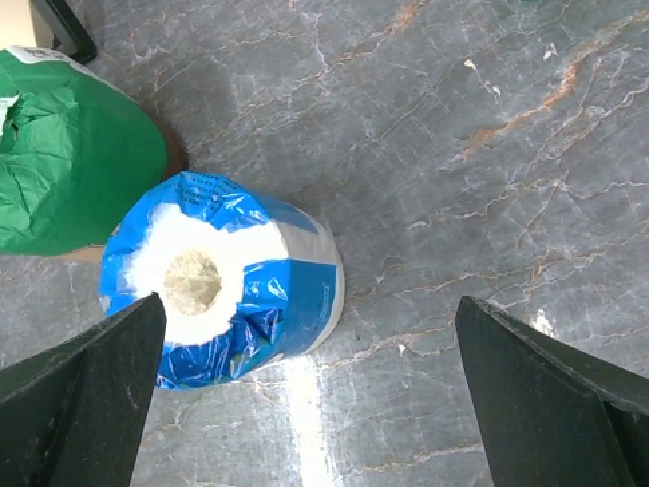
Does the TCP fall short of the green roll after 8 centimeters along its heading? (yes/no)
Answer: yes
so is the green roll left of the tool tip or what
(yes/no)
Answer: yes
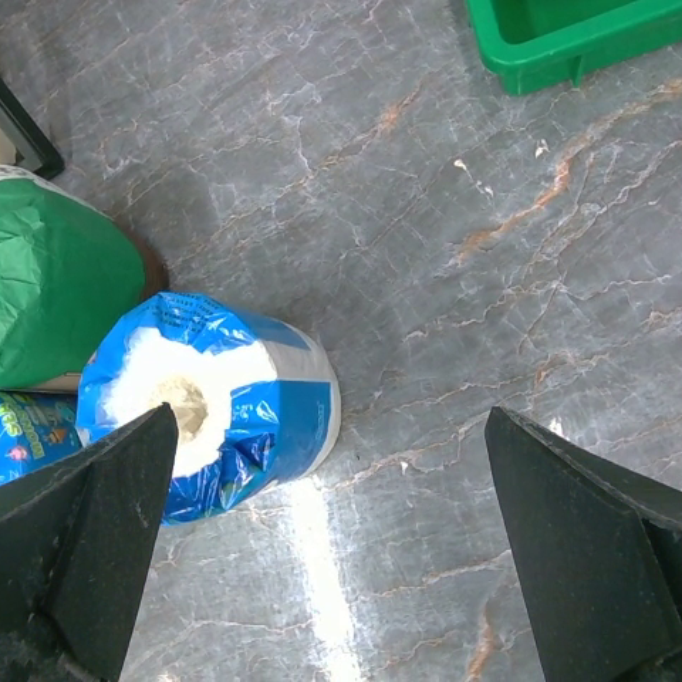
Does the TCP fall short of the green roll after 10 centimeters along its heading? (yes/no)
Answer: yes
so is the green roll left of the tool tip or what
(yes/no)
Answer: yes
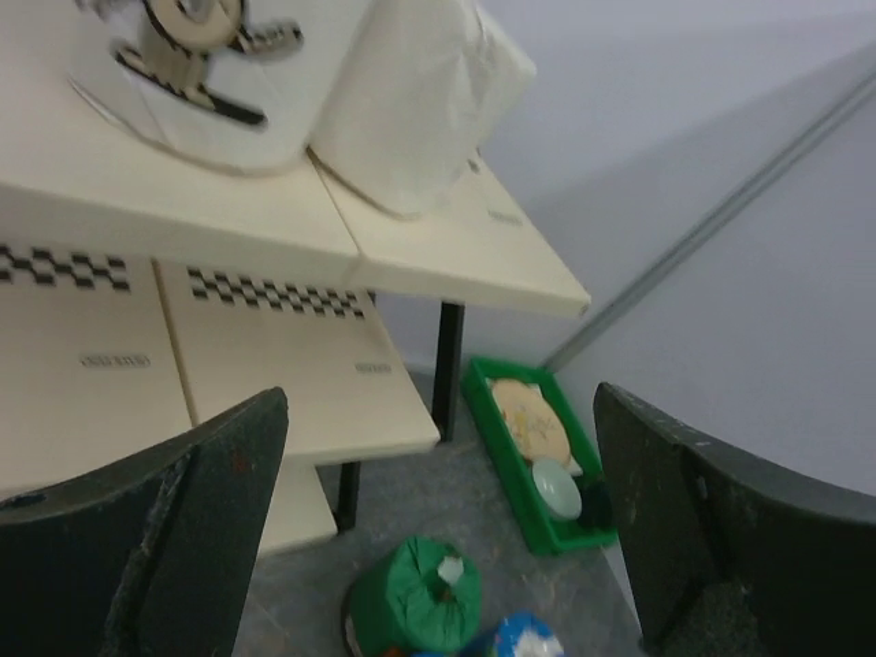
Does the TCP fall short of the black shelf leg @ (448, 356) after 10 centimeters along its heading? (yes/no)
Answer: yes
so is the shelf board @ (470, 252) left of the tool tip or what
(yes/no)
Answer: no
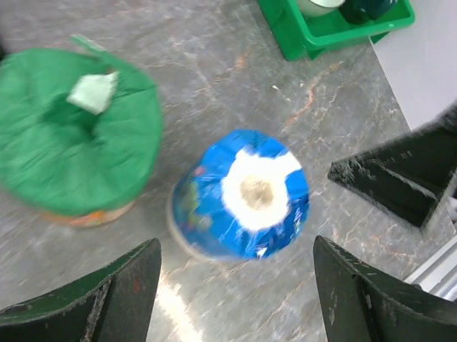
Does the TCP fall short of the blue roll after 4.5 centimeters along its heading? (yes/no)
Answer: yes
